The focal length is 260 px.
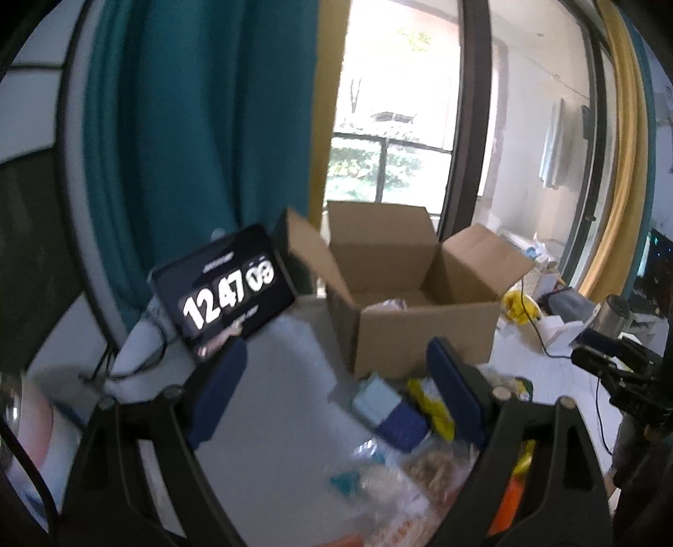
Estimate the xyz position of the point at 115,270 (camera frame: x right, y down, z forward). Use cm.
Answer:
(-41.6, -0.1, 36.0)

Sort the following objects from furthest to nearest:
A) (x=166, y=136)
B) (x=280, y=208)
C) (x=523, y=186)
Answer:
(x=523, y=186) > (x=280, y=208) > (x=166, y=136)

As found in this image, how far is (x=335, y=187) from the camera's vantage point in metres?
1.983

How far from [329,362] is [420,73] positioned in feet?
7.959

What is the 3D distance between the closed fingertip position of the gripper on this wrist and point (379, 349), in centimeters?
23.9

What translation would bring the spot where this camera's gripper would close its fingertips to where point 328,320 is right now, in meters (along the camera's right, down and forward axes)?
(-0.011, 0.065, 0.380)

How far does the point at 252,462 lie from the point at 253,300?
0.286 meters

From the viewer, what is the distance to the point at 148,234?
0.411m

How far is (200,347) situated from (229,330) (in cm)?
6.2

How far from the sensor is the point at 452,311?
36.3cm

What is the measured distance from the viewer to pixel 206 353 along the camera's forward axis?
0.369m

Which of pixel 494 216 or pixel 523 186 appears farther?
pixel 494 216

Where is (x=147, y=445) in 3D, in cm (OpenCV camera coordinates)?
(-25.5, 23.8, 21.9)

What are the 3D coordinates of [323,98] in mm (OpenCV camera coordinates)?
(-18, -295, 367)

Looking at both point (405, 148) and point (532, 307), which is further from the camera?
point (405, 148)

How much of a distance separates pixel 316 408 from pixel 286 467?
0.104m

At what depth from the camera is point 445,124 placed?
193.0 cm

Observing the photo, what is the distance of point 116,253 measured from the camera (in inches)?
13.73

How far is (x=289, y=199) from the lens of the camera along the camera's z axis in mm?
462

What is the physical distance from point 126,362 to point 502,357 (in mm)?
730

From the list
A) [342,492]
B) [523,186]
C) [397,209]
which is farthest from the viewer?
[523,186]

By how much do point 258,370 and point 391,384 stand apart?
218 millimetres

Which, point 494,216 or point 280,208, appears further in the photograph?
point 494,216

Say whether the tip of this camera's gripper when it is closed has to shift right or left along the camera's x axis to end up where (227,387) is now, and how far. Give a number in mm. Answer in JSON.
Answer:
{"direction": "left", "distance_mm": 42}

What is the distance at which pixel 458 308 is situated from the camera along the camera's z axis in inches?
14.36

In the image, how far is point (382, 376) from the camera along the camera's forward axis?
35.8 cm

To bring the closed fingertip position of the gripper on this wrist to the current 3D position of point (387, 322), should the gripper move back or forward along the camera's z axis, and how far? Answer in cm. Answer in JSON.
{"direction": "forward", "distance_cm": 21.3}
